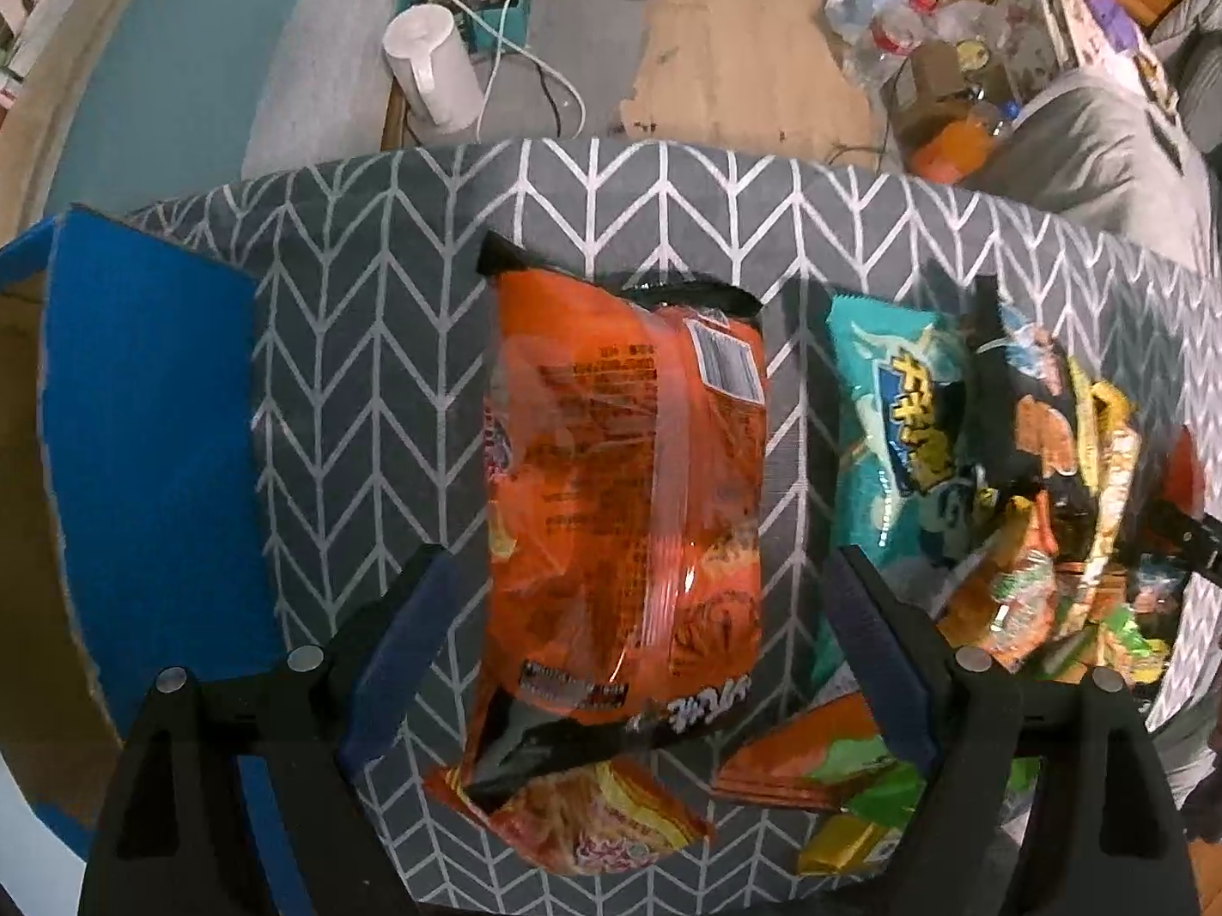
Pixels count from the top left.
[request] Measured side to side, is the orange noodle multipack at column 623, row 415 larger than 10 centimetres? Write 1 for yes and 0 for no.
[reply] 0
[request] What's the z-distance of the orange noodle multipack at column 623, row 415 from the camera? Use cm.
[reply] 13.1 centimetres.
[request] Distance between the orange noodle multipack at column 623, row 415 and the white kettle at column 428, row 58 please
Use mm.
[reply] 790 millimetres.
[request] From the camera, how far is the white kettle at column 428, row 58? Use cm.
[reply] 62.7 centimetres.
